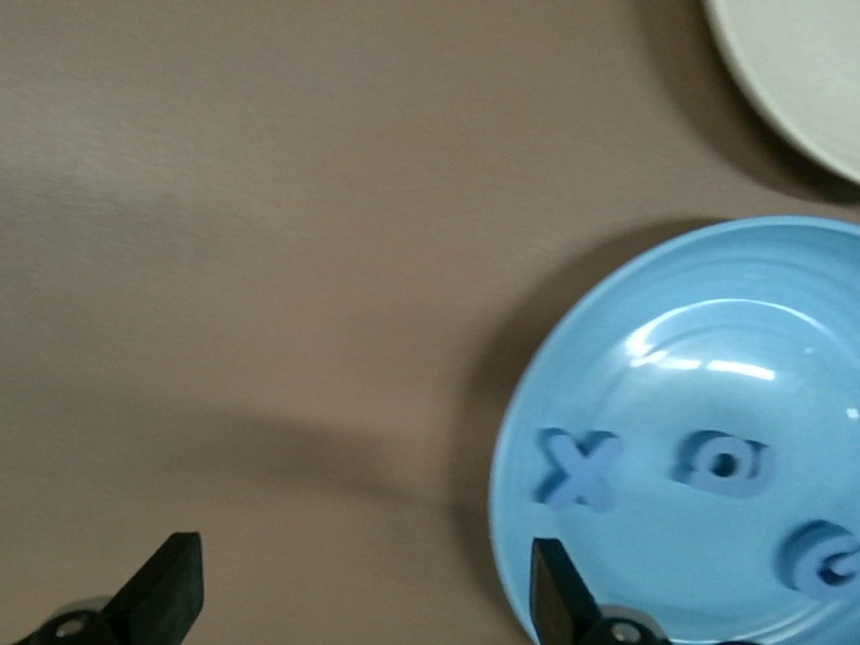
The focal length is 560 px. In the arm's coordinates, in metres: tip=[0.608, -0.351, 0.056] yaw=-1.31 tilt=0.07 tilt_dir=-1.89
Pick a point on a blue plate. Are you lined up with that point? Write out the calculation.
Blue plate: at (678, 440)
Where the gripper would land: (368, 489)
Offset right in the image ≈ 0.123 m
Offset up in the image ≈ 0.018 m
Image right, in the arm's axes = (cos(yaw), sin(yaw)) = (cos(-1.31), sin(-1.31)) = (0.258, -0.966)
Image up, in the arm's axes = (-sin(yaw), cos(yaw)) = (0.966, 0.258)
Move = offset right · image right + offset up · image up = 0.123 · (0.258, -0.966) + 0.018 · (0.966, 0.258) = (0.049, -0.114) m
Goal = tip + move = (0.608, -0.351) + (0.049, -0.114) = (0.657, -0.465) m
Length of the move = √(0.049² + (-0.114)²) = 0.124 m
Lined up (within 0.02 m)? 0.124 ≥ 0.02, so no
